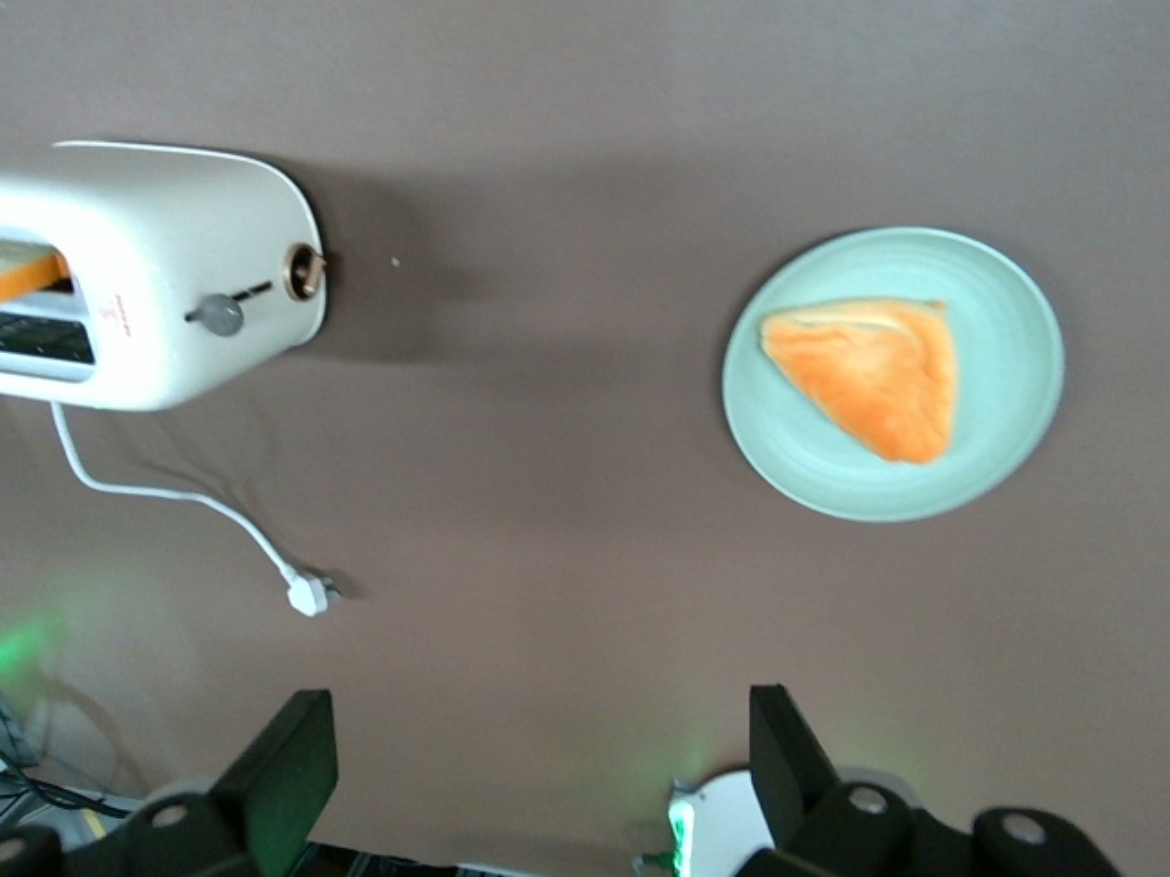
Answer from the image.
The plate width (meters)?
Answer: 0.203 m
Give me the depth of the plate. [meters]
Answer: 0.424 m
